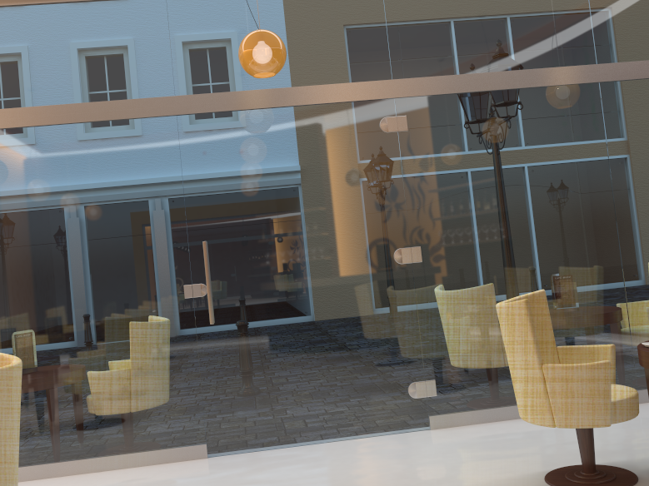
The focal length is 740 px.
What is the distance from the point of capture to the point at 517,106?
5.70 meters

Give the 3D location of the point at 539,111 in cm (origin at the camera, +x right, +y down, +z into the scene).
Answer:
(166, -102, 572)

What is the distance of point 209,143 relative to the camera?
542cm

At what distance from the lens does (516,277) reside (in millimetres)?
5641

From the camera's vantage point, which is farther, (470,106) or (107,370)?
(470,106)

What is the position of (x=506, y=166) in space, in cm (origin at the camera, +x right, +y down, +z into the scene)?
(139, -59, 567)

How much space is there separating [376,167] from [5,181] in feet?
8.84

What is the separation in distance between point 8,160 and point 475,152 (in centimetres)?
344

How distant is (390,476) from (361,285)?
1505 millimetres

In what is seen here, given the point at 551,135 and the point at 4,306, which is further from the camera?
the point at 551,135

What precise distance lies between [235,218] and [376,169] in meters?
1.12

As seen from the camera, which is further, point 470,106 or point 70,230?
point 470,106

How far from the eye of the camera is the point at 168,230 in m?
5.37

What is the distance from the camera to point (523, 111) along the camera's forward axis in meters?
5.70

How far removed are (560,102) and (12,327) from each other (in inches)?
174

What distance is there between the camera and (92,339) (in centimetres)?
528

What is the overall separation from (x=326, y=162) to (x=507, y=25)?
5.88ft

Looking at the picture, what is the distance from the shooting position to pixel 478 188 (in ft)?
18.5

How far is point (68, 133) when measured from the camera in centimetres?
531

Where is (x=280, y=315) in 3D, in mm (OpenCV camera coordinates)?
(-324, 533, 5433)

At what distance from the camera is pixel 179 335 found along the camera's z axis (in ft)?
17.5
